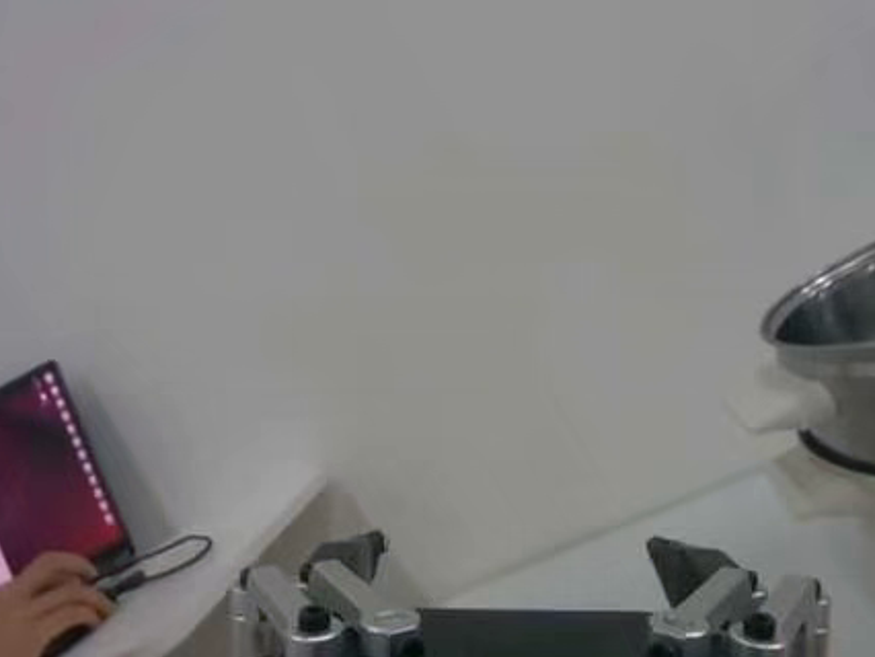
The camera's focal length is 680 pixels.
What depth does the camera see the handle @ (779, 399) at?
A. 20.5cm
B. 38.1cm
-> B.
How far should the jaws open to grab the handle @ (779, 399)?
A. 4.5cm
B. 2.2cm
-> A.
